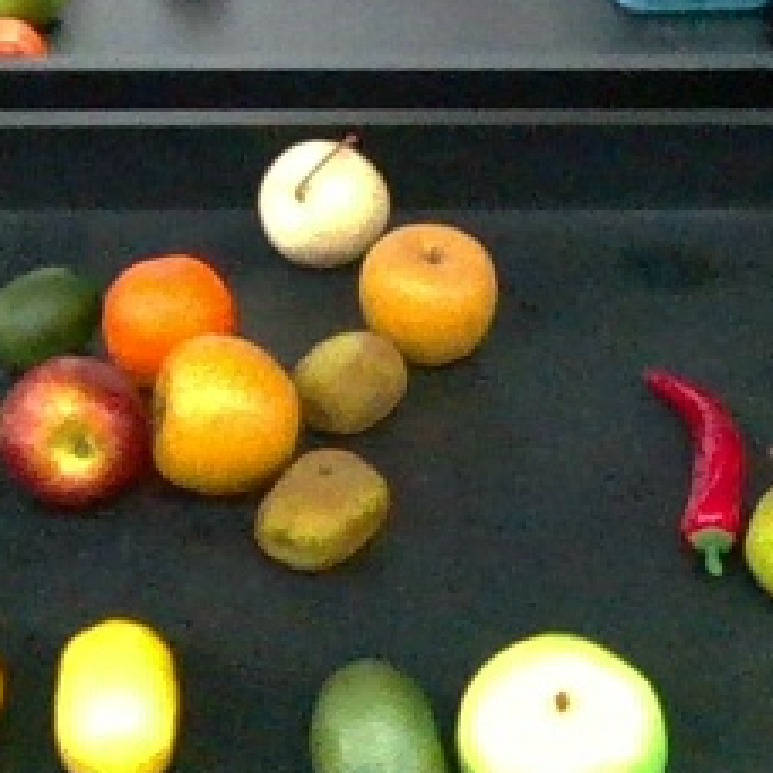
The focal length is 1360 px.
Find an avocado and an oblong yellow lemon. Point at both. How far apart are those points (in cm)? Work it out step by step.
Avocado: pixel (378, 757), depth ≈ 53.9 cm
Oblong yellow lemon: pixel (113, 706), depth ≈ 56.0 cm
Gap in the image plane ≈ 10.9 cm
Depth gap = 56.0 - 53.9 = 2.1 cm
Total distance = √(gap in the image plane² + depth gap²) = √(10.9² + 2.1²) = 11.1 cm
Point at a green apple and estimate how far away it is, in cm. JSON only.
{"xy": [561, 744], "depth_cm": 52.9}
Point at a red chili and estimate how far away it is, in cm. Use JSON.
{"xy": [717, 476], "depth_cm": 72.6}
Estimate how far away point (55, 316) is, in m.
0.82
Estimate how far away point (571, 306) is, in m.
0.89
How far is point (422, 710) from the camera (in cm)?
56.4
